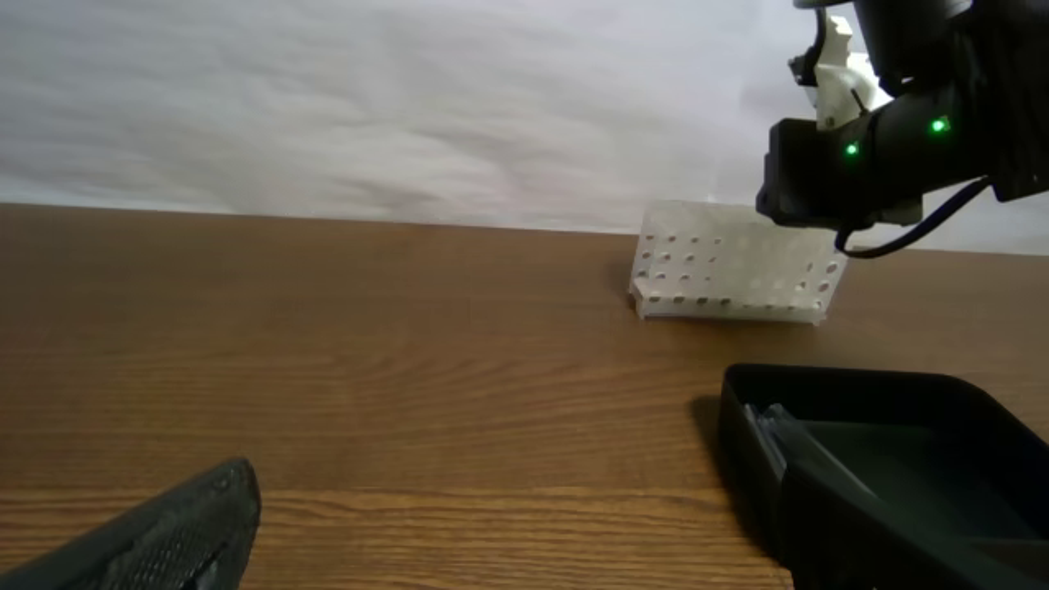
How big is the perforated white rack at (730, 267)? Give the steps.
Physical span ≈ 18.6 cm
Edges: (634, 258), (844, 266)
Span in the image = √((844 - 634)² + (266 - 258)²) = 210 px
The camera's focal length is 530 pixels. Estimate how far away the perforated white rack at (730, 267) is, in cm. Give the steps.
Depth = focal length · physical span / span in the image = 530 · 18.6 / 210 = 46.9 cm
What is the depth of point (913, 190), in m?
0.28
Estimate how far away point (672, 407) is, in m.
0.38
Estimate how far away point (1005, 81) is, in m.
0.23
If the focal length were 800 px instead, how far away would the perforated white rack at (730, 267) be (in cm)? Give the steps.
Depth = focal length · physical span / span in the image = 800 · 18.6 / 210 = 70.9 cm
